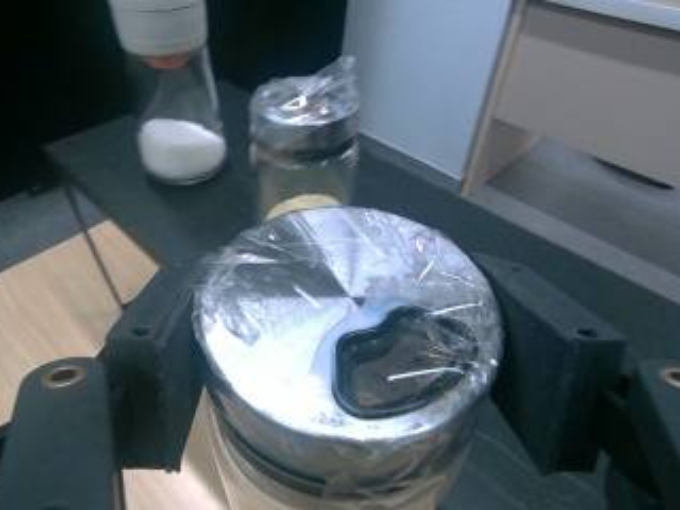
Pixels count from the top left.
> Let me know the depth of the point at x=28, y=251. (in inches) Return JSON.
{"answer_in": 58.0}
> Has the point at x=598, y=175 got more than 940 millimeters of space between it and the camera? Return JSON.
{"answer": true}
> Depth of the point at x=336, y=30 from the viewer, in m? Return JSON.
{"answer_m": 1.546}
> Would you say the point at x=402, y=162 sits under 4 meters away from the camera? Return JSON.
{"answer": true}
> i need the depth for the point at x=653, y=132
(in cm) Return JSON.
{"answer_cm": 135.5}
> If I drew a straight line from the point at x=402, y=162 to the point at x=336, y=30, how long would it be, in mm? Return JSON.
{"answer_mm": 635}
